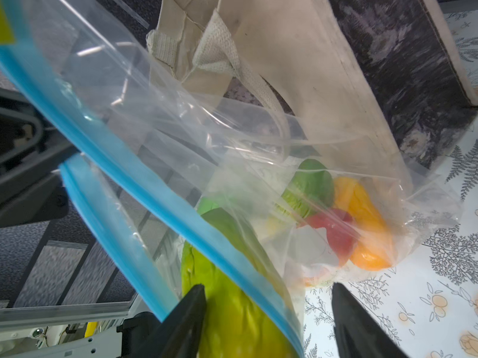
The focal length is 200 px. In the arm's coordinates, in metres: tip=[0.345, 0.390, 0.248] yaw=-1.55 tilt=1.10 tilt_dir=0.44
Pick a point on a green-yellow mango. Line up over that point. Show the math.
Green-yellow mango: at (233, 309)
Going straight down, the gripper lands at: (266, 294)
Error right in the picture ≈ -0.002 m
Error up in the picture ≈ -0.005 m
Picture right, in the arm's axes = (cos(yaw), sin(yaw)) = (cos(-1.55), sin(-1.55)) = (0.021, -1.000)
Picture up, in the arm's axes = (-sin(yaw), cos(yaw)) = (1.000, 0.021)
Move = error right · picture right + error up · picture up = -0.002 · (0.021, -1.000) + (-0.005) · (1.000, 0.021) = (-0.005, 0.002) m
New position = tip + move = (0.345, 0.390) + (-0.005, 0.002) = (0.340, 0.392) m
Length of the move = √((-0.005)² + 0.002²) = 0.005 m
Lined up before the move (within 0.02 m)? 0.005 < 0.02, so yes
